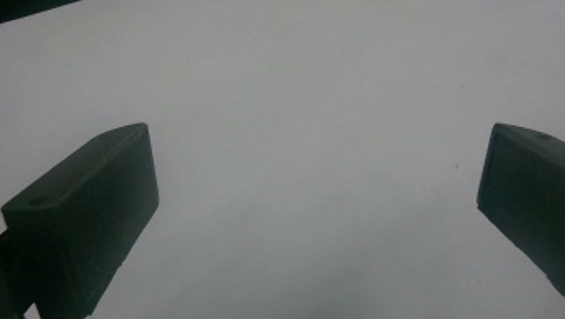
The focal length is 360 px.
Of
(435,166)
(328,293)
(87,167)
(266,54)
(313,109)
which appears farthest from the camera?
(266,54)

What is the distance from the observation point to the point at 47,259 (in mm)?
65

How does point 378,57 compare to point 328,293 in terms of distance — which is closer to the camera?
point 328,293

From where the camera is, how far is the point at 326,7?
305 mm

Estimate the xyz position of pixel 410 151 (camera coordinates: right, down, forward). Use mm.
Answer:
(65, -4, 184)

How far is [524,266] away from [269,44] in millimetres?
213

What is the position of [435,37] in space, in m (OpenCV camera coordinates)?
(0.110, -0.088, 0.255)

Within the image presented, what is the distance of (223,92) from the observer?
0.237 meters

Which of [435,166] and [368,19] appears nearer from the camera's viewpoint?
[435,166]

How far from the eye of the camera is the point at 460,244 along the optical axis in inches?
5.75

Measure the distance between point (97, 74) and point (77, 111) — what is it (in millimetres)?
43

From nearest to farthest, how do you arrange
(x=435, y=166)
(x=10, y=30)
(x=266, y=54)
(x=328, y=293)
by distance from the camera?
(x=328, y=293) → (x=435, y=166) → (x=266, y=54) → (x=10, y=30)

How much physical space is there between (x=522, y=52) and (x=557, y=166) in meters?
0.203

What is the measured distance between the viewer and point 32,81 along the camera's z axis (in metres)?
0.274

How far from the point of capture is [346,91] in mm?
223

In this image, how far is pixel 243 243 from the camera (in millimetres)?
159

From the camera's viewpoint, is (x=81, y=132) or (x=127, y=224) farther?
(x=81, y=132)

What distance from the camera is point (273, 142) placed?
20.0cm

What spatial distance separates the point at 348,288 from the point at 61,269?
10.3 centimetres

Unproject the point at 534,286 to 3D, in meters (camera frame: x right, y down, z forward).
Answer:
(0.093, 0.047, 0.132)

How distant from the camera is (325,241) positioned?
15.5 cm

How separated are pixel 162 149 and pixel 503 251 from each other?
0.569 ft

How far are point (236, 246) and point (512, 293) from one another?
0.108 metres
